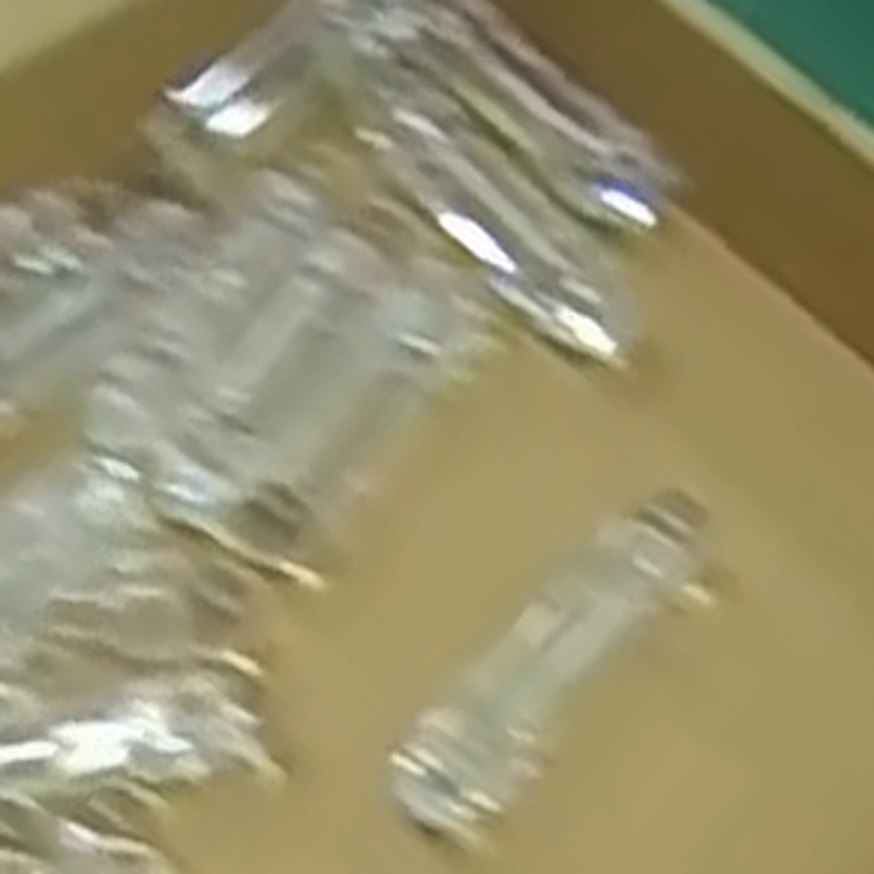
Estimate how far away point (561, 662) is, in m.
0.468
